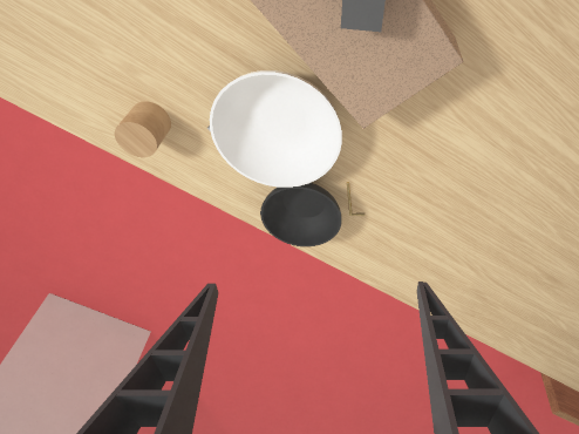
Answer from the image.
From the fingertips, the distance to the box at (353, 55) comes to 316 mm.
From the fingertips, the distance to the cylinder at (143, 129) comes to 431 mm.
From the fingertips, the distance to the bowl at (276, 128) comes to 417 mm.
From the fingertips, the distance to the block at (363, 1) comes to 279 mm.
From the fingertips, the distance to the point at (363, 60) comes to 317 mm.
